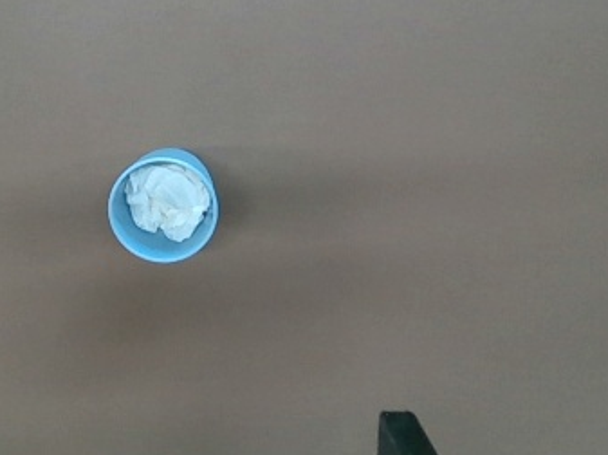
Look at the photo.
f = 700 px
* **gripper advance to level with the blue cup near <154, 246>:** 376 mm
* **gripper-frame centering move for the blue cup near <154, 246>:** left 40 mm; down 35 mm
